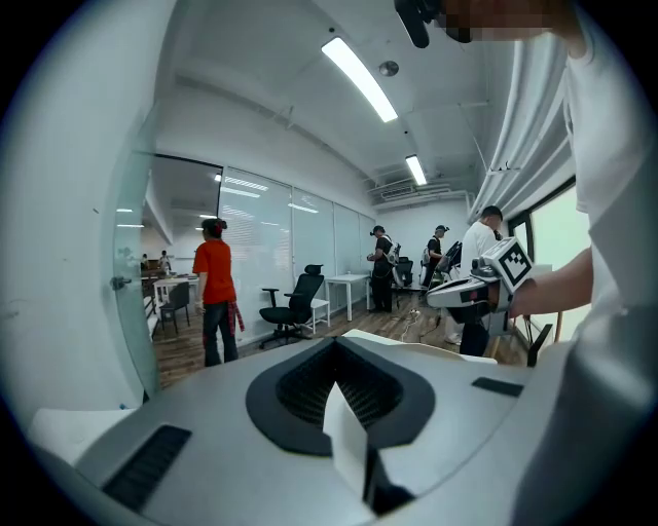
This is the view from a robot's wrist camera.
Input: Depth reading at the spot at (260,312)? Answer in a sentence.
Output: The spot at (260,312) lies at roughly 1.82 m from the camera.
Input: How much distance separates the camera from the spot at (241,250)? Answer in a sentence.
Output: In this image, the depth of the spot at (241,250) is roughly 1.88 m.
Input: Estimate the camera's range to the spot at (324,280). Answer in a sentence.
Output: The range from the camera to the spot at (324,280) is 2.91 m.
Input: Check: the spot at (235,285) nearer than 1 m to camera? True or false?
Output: false
